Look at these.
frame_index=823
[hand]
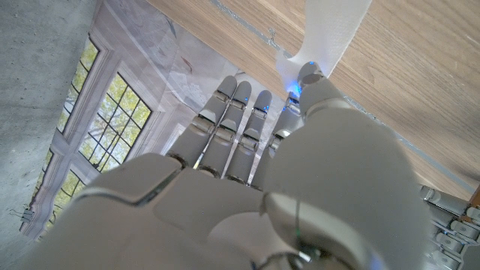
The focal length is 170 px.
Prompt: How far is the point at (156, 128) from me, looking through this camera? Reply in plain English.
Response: 57.3cm from the camera.

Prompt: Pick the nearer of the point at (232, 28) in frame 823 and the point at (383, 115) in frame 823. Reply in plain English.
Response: The point at (383, 115) in frame 823.

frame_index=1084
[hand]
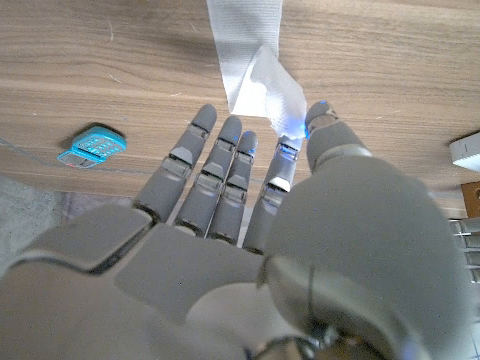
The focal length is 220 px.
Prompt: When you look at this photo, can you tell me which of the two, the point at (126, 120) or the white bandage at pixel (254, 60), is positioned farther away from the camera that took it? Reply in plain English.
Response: The point at (126, 120) is further.

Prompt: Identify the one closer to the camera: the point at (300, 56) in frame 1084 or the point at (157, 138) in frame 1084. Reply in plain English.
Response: The point at (300, 56) in frame 1084, by the look of it.

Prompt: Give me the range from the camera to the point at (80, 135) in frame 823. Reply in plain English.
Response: Maybe 58.7cm.

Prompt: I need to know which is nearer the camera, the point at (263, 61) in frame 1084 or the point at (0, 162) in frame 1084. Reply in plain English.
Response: Pretty sure it's the point at (263, 61) in frame 1084.

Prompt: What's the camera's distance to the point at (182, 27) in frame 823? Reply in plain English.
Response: Somewhere near 54.4cm.

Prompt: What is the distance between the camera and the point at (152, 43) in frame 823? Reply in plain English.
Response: Estimated at 54.9cm.

